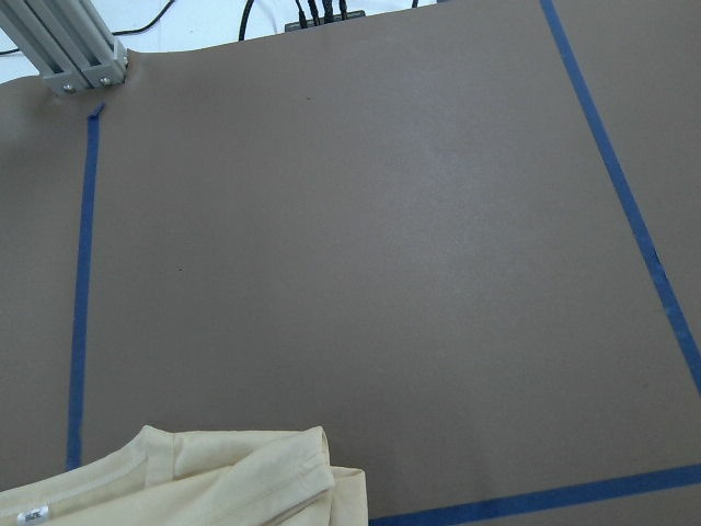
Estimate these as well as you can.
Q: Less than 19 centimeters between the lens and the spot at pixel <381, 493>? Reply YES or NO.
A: NO
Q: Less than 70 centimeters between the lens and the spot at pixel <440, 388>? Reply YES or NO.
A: YES
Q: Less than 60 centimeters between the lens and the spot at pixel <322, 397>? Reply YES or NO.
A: YES
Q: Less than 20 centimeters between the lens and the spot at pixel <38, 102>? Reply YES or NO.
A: NO
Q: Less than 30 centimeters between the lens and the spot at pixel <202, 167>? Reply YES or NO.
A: NO
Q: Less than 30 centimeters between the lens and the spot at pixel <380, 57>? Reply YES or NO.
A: NO
